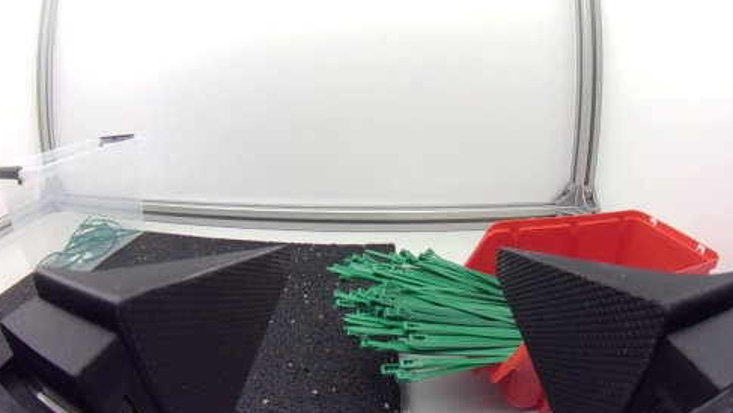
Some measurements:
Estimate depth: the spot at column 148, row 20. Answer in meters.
~0.555 m
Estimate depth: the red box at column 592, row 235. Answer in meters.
~0.308 m
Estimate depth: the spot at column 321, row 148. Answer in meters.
~0.623 m
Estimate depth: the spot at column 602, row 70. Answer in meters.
~0.485 m
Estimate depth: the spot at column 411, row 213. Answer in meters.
~0.607 m
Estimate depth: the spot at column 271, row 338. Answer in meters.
~0.324 m
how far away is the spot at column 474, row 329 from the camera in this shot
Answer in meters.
~0.233 m
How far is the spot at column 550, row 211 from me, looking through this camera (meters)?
~0.589 m
